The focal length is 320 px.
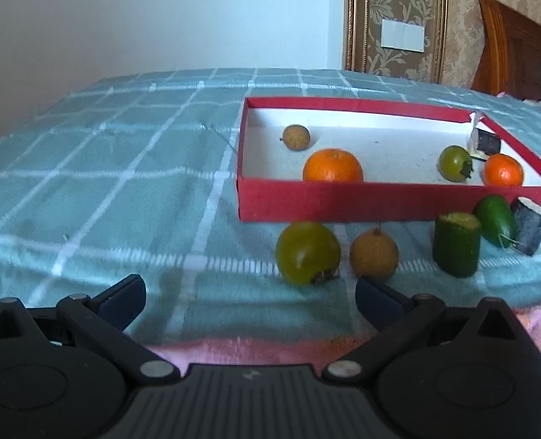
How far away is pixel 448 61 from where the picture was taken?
96.9 cm

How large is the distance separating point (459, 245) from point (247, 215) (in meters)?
0.137

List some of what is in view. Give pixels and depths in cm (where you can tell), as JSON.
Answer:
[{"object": "checked green cloth", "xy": [87, 185], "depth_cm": 25.2}, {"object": "small brown longan", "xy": [373, 252], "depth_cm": 16.5}, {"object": "dark sugarcane stub", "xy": [531, 224]}, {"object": "whole little cucumber", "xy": [495, 220], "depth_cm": 19.0}, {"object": "green tomato", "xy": [307, 254], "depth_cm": 15.6}]

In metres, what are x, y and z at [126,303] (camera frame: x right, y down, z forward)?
(-0.058, 0.035, 0.117)

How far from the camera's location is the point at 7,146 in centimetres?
32.9

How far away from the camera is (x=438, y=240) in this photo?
181 millimetres

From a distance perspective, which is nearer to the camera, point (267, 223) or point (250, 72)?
point (267, 223)

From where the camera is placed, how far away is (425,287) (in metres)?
0.171

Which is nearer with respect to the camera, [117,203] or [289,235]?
[289,235]

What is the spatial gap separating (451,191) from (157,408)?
21.9 cm

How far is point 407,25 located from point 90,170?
98.5 centimetres

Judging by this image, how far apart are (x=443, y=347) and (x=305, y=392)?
1.42 inches

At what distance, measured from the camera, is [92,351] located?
0.228 ft

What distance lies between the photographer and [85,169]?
0.274 m

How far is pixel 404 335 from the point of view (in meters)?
0.076

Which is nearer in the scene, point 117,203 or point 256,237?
point 256,237

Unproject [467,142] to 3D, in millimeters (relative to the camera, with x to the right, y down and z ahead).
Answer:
(257, -95, 348)

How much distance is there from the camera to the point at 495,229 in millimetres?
190
